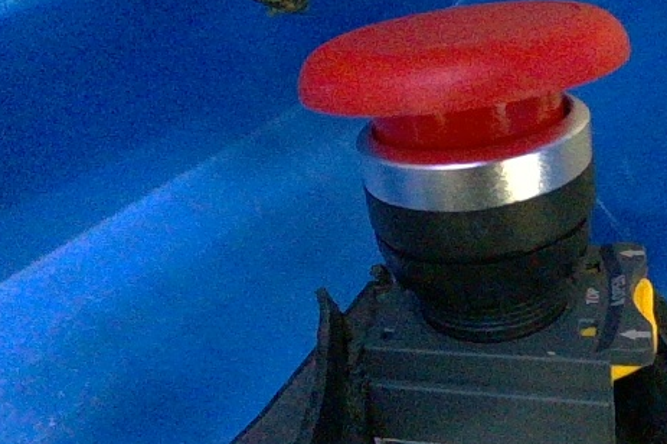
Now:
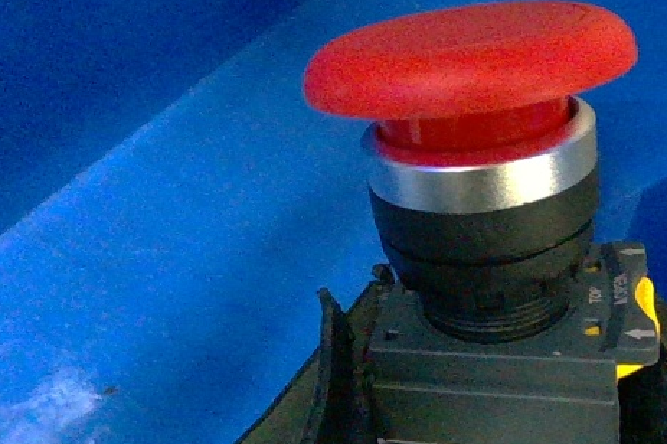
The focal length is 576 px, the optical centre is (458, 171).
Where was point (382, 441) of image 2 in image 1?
on the gripper
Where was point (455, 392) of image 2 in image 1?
moved
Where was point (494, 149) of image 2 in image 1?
moved
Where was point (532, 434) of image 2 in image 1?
moved
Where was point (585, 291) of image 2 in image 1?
on the gripper
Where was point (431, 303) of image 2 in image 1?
on the gripper
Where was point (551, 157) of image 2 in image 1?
moved
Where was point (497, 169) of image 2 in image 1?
moved
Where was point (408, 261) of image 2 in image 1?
on the gripper
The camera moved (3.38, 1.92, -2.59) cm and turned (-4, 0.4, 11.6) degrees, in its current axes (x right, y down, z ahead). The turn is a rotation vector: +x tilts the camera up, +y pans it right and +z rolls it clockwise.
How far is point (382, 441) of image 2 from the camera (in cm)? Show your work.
Match in image 1: it moves with the camera, so can't triangulate
Depth ≈ 7.7 cm
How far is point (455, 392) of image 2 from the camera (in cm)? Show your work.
Match in image 1: it moved, so can't triangulate
Depth ≈ 7.3 cm
